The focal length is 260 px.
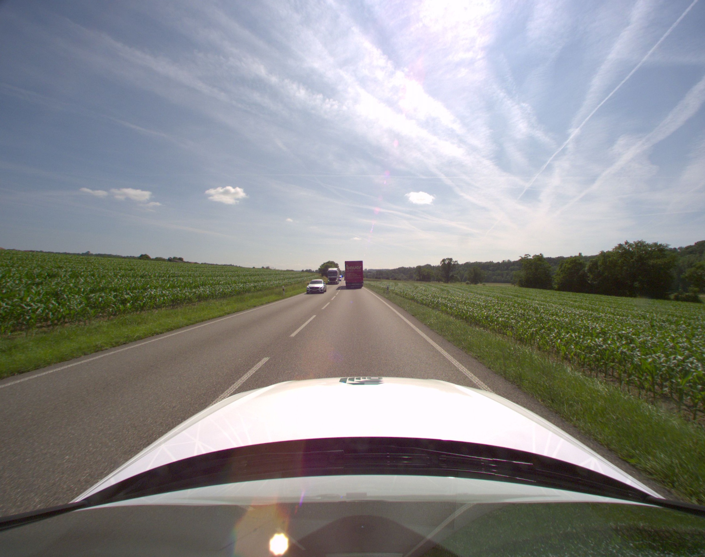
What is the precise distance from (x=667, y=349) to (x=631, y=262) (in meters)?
94.9

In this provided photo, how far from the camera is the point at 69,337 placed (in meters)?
7.38

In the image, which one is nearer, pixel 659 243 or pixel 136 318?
pixel 136 318

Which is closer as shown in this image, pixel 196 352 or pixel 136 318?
pixel 196 352

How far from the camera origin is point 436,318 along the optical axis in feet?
29.3

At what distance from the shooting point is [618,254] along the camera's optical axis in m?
77.0

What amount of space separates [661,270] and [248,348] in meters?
98.0

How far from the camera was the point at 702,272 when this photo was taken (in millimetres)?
56213

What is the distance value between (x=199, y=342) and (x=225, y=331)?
59.2 inches

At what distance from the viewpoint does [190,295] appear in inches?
587

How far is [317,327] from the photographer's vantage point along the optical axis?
27.0ft

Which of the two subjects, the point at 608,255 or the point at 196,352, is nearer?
the point at 196,352

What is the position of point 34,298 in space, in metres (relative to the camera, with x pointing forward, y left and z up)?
(8.68, 10.64, -0.71)

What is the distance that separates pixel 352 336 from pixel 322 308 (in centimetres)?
693

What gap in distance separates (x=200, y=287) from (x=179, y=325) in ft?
39.3

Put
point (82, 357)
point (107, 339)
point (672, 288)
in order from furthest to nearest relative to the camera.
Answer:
1. point (672, 288)
2. point (107, 339)
3. point (82, 357)

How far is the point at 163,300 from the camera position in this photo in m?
12.6

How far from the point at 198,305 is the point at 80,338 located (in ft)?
22.3

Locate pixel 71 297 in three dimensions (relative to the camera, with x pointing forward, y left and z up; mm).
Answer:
(9835, 10651, -768)

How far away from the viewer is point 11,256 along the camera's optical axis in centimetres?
2588

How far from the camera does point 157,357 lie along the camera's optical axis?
17.4 feet

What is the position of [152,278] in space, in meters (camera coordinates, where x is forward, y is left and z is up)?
(22.38, 17.34, -0.12)

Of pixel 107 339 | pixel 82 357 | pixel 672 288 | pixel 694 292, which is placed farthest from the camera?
pixel 672 288
